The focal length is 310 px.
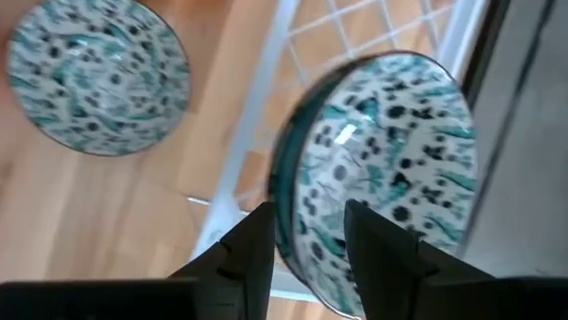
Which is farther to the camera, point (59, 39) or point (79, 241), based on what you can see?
point (79, 241)

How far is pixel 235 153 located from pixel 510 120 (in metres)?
2.19

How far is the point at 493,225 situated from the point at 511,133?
0.58m

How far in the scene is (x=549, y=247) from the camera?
216.0 centimetres

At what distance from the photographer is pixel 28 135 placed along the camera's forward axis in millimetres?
262

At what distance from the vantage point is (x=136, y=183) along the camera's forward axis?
29.8 cm

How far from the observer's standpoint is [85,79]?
0.853ft

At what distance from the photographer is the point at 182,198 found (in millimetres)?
316

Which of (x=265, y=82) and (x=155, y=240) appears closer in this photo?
(x=265, y=82)

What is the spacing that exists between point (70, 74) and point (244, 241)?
10.27 inches

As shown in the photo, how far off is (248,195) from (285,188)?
0.23 meters

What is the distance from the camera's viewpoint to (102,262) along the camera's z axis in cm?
29.7

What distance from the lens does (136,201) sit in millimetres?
300

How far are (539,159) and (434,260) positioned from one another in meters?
2.53

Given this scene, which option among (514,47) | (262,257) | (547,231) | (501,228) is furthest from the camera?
(547,231)

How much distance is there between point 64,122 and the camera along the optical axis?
23.8 cm

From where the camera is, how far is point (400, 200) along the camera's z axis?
0.16 m

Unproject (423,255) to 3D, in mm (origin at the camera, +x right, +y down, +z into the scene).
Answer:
(30, 21, 66)

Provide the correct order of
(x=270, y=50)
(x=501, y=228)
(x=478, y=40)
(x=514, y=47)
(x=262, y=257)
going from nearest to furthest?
1. (x=262, y=257)
2. (x=270, y=50)
3. (x=478, y=40)
4. (x=514, y=47)
5. (x=501, y=228)

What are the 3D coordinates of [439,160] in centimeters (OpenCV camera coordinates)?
(7.8, 0.0, 15.5)

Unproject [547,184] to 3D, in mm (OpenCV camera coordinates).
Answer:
(1775, 166, 2054)

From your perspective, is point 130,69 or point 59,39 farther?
point 130,69

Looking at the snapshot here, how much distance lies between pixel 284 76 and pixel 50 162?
0.24 meters
